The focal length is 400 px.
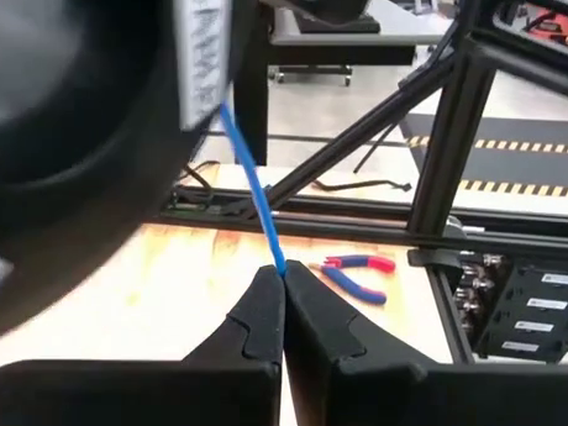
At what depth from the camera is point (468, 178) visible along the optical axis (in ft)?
6.738

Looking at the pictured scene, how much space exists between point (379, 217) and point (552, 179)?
6.329ft

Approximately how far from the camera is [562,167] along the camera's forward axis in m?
2.201

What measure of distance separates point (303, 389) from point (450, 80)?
40.2cm

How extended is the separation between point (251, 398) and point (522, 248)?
22.19 inches

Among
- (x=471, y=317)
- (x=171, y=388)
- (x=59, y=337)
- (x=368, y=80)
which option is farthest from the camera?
(x=368, y=80)

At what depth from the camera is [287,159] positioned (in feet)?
7.072

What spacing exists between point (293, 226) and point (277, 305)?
44.4cm

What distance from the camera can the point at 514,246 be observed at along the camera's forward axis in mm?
516

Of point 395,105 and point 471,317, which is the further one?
point 471,317

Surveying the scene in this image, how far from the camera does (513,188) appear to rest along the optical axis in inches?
78.33

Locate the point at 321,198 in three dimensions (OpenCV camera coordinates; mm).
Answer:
(51, -21, 573)

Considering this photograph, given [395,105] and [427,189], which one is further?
[427,189]

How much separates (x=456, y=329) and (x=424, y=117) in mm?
2491

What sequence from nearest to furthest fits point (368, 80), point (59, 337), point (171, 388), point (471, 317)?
point (171, 388)
point (59, 337)
point (471, 317)
point (368, 80)

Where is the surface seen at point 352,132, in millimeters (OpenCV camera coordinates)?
(74, -88, 449)

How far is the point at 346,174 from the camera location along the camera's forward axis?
2.159 ft

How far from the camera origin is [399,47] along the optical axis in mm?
792

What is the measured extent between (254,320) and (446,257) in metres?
0.476

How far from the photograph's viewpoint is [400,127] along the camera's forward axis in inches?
103.61

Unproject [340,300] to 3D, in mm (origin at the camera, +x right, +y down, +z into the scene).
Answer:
(11, 18, 82)

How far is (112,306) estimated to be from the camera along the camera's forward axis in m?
0.410

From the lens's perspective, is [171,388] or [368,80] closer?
[171,388]
